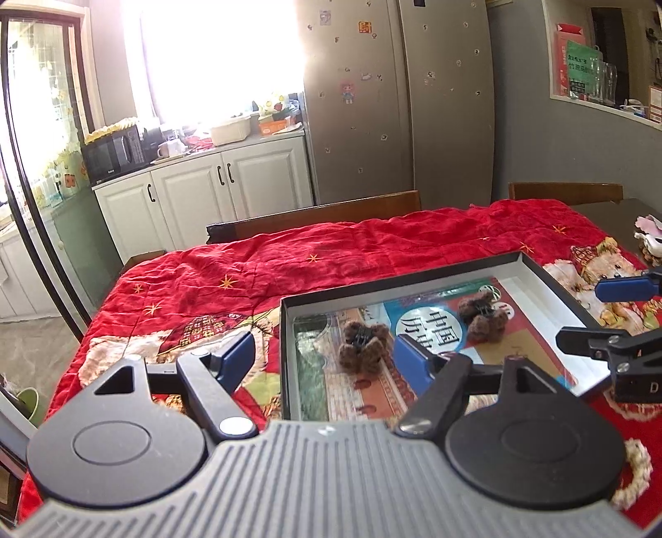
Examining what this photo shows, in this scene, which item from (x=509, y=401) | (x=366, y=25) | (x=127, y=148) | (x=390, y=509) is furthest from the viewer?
(x=127, y=148)

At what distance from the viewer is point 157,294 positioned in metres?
0.432

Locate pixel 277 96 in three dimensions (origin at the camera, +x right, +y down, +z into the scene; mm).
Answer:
(-296, -975, 1597)

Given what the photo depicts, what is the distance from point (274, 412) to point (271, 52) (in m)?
2.056

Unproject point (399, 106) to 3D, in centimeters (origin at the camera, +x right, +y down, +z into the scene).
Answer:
(30.9, -67.3, 118.0)

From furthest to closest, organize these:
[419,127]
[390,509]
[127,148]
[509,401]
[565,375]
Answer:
[127,148] → [419,127] → [565,375] → [509,401] → [390,509]

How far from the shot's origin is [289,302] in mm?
339

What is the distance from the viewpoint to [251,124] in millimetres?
1662

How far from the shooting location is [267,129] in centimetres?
163.5

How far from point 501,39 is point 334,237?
56.67 inches

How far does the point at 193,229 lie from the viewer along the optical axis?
1.726 metres

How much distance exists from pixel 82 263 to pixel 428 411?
220.2 centimetres

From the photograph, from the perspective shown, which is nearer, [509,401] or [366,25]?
[509,401]

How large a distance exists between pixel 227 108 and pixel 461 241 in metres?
1.867

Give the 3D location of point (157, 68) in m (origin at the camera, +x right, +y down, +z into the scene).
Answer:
(-1.175, -1.343, 1.564)

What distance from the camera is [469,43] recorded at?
3.396 ft

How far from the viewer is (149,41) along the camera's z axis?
1441mm

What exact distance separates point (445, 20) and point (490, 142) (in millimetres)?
644

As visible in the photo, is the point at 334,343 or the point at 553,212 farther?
the point at 553,212

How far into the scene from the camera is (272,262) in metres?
0.468

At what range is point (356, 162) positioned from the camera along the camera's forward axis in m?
1.294

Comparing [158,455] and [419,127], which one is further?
[419,127]

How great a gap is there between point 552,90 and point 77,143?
104.27 inches
